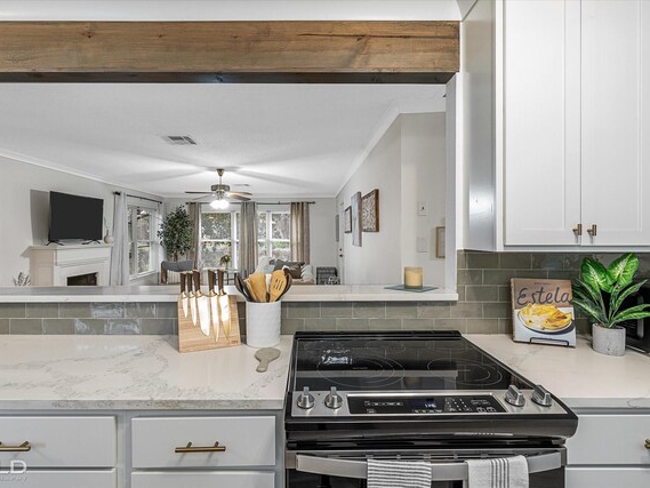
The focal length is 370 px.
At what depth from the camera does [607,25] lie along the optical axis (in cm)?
131

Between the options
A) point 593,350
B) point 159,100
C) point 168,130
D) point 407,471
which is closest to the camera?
point 407,471

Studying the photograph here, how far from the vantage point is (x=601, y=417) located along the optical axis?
3.40 feet

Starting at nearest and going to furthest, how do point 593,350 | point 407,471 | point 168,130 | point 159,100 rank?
point 407,471 < point 593,350 < point 159,100 < point 168,130

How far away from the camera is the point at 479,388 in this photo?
41.6 inches

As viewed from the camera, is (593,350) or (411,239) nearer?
(593,350)

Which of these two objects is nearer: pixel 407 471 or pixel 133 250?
pixel 407 471

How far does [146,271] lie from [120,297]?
7.16 meters

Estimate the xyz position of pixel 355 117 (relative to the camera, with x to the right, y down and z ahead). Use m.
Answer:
(0.26, -1.07, 3.13)

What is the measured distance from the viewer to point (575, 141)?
1322mm

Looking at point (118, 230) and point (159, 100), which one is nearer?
point (159, 100)

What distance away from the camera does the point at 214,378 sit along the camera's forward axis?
1.12m

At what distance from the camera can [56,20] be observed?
1505mm

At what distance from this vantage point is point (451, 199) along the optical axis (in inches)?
64.9

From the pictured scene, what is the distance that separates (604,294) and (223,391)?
147 cm

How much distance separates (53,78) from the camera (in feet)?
5.10

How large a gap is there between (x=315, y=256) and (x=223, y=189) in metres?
3.34

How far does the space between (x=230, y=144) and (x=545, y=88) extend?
326 centimetres

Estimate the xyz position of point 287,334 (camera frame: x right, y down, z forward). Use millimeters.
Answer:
(-165, 390, 1598)

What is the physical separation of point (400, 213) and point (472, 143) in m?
1.26

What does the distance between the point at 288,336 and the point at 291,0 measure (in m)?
1.38

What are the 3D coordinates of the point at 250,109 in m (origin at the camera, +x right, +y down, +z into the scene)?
(-0.59, -1.07, 2.94)

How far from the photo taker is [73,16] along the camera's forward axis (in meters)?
1.51
